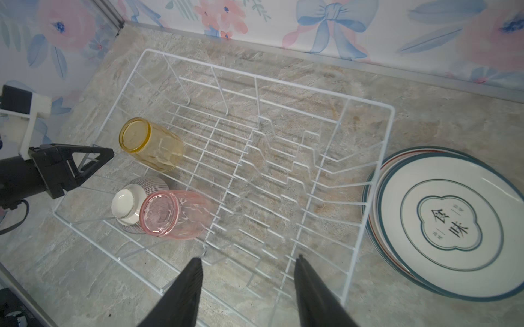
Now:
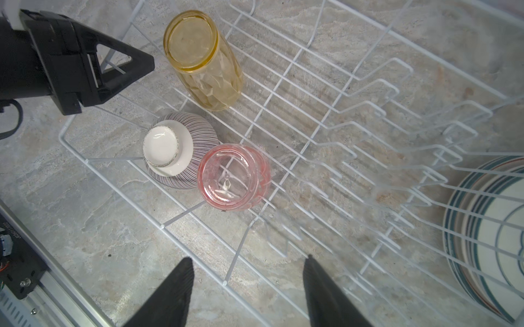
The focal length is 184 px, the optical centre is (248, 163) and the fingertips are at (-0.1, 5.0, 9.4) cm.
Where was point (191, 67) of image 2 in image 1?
[135, 149]
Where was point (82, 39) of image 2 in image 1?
[63, 153]
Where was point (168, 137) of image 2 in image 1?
[127, 196]
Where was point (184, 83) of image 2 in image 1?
[137, 159]
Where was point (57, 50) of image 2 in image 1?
[48, 163]
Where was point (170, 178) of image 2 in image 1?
[132, 225]
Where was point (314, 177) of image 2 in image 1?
[244, 203]
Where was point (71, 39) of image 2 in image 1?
[56, 155]
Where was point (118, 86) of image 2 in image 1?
[89, 173]
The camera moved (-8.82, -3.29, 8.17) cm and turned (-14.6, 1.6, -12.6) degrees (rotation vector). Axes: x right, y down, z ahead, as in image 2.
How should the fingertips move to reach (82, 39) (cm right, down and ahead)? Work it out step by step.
In image 1: (63, 153)
Lens distortion: small, but non-square pixels can throw off triangulation
Depth ≈ 15.8 cm
Right of the camera ≈ -14.2 cm
Down from the camera ≈ -10.1 cm
From the fingertips = (right, down, depth) - fingertips = (-14.2, -10.1, 15.8) - (-0.1, 5.0, 9.4) = (-14.1, -15.1, 6.4) cm
If I closed now, would that point be between the fingertips? no
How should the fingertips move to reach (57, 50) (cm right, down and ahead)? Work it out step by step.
In image 1: (48, 163)
Lens distortion: small, but non-square pixels can throw off triangulation
Depth ≈ 14.4 cm
Right of the camera ≈ -14.9 cm
Down from the camera ≈ -8.4 cm
From the fingertips = (right, down, depth) - fingertips = (-14.9, -8.4, 14.4) - (-0.1, 5.0, 9.4) = (-14.8, -13.4, 5.0) cm
If I closed now, would that point be between the fingertips? no
